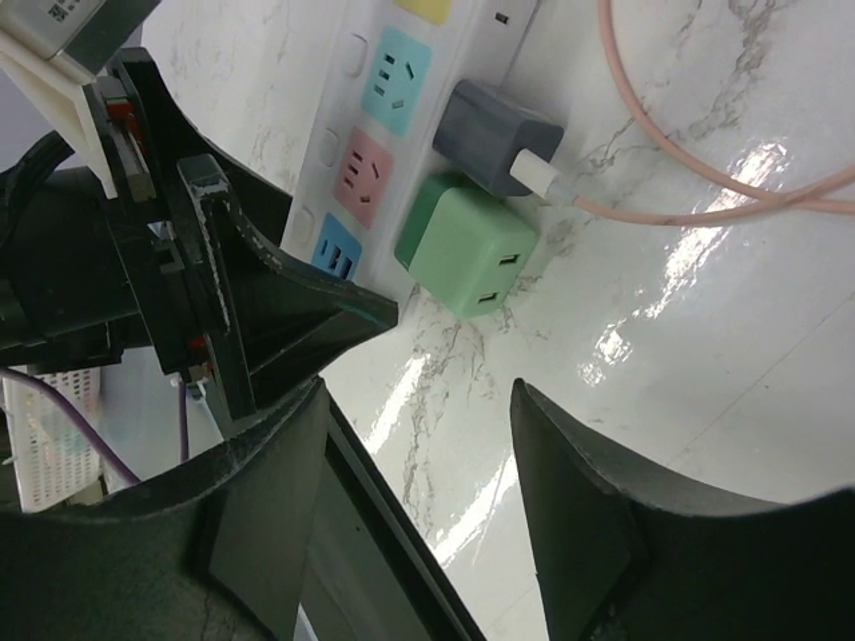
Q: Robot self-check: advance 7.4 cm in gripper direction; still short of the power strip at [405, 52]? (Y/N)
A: Y
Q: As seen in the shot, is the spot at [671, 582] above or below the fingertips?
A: In the shot, the spot at [671, 582] is below the fingertips.
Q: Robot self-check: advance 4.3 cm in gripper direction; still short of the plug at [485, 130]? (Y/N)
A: Y
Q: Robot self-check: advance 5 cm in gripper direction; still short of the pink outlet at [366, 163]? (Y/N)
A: Y
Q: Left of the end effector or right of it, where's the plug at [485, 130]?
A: It's right for the plug at [485, 130].
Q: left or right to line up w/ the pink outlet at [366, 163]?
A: Left, that's it.
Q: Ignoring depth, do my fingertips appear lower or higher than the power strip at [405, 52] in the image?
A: The fingertips are lower in the image.
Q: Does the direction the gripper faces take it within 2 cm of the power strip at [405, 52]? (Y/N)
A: N
